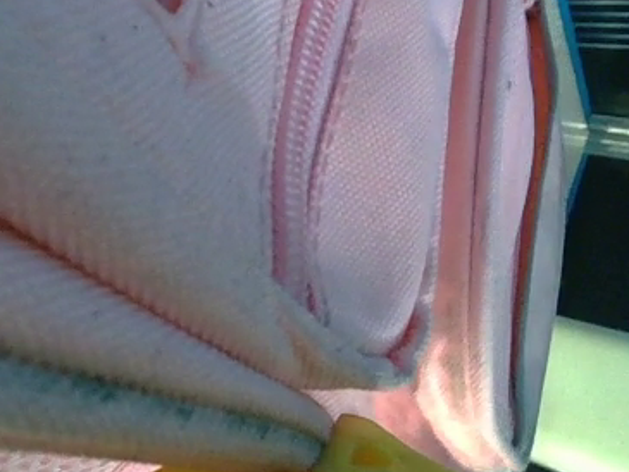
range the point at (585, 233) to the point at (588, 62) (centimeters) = 21.4
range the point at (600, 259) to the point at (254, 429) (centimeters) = 82.9
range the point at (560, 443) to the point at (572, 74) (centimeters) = 39.6
